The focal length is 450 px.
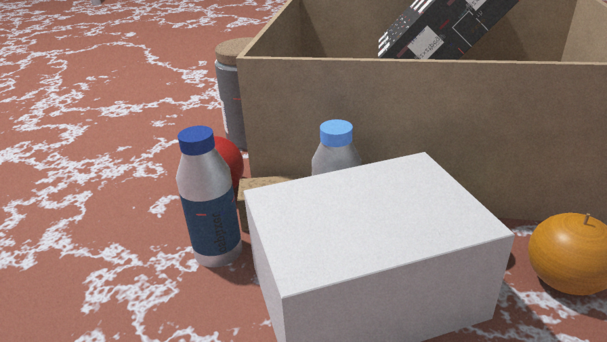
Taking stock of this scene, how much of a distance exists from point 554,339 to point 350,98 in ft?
0.877

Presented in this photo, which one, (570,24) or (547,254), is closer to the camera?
(547,254)

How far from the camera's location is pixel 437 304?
0.340m

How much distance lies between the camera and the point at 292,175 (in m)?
0.494

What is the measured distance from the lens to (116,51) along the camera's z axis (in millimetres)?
1038

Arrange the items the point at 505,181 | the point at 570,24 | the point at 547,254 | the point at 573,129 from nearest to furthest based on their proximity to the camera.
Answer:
the point at 547,254 → the point at 573,129 → the point at 505,181 → the point at 570,24

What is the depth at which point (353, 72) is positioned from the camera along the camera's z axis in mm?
424

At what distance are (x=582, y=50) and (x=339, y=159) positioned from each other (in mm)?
404

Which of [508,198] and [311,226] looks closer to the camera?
[311,226]

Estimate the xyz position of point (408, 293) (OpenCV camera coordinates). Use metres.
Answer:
(0.075, 0.087, 0.322)

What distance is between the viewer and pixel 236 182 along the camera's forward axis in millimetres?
521

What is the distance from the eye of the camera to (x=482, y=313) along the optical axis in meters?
0.365

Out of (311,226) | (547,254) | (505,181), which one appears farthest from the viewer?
(505,181)

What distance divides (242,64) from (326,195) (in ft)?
0.528

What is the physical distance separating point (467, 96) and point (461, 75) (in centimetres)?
2.1

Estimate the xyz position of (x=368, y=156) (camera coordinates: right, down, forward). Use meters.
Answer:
(0.068, -0.015, 0.471)

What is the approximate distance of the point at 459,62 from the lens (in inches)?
15.83

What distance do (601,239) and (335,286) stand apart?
227 millimetres

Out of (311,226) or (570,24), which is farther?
(570,24)

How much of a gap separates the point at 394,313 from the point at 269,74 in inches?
9.78

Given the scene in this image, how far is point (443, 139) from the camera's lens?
17.52 inches

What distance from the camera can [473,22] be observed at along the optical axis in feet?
1.479

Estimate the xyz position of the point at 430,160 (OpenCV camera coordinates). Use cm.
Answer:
(11.6, -1.0, 41.2)
